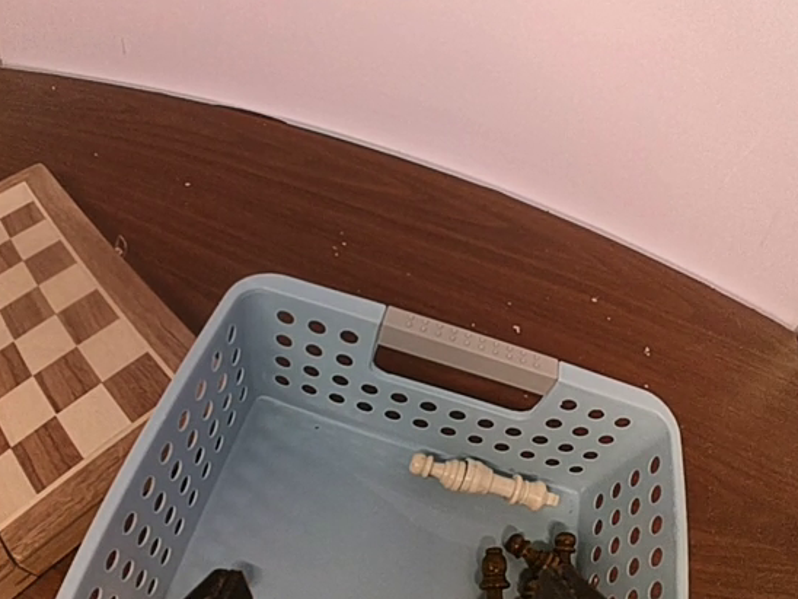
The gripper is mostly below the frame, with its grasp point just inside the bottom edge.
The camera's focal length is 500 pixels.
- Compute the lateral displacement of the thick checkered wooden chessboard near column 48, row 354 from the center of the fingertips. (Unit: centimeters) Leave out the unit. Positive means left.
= 18.4
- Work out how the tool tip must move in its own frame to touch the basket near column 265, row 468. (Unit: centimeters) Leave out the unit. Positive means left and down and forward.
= [6.1, 7.0, 12.7]
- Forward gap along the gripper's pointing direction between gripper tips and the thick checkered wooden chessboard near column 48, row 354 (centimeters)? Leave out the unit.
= 13.8
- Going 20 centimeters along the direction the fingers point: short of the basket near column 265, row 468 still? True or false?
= false
